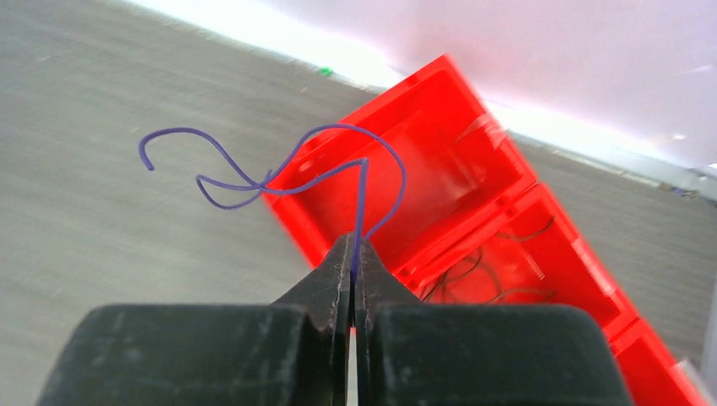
- What distance is the spot at x=327, y=132 from the camera at?
(A) 3 in (B) 5 in (C) 1 in (D) 10 in
- D
- I want to know how far the spot at x=43, y=111 is from the camera.
(A) 8 in (B) 33 in (C) 13 in (D) 21 in
- C
- is the spot at x=699, y=92 behind the spot at x=531, y=112 depth-wise
(A) No (B) Yes
- A
- between the spot at x=194, y=188 and the spot at x=415, y=302 which is further from camera
(A) the spot at x=194, y=188 (B) the spot at x=415, y=302
- A
- Kindly provide the distance between the spot at x=327, y=132 and the spot at x=415, y=302.
(A) 4 in (B) 8 in (C) 15 in
- B
- Please compute the straight-line distance between the spot at x=539, y=377 and the spot at x=699, y=92.
(A) 37 in (B) 13 in (C) 26 in (D) 19 in
- B
- If I drew a straight line from the spot at x=43, y=111 to the spot at x=194, y=188, how long would it be?
(A) 6 in (B) 3 in (C) 11 in (D) 2 in
- A
